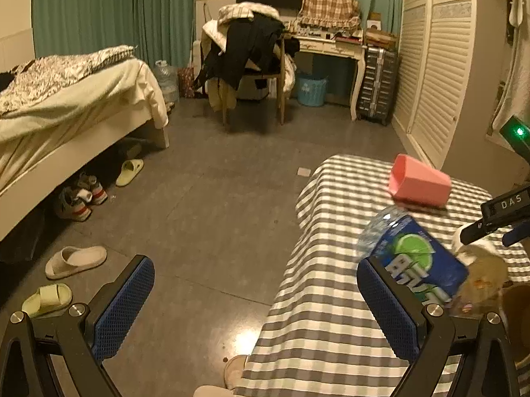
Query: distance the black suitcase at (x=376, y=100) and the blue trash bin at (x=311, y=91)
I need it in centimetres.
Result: approx. 61.7 cm
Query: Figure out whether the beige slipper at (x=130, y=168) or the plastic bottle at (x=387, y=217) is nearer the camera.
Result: the plastic bottle
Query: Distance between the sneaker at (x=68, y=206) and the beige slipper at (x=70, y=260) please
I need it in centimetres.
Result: approx. 29.9 cm
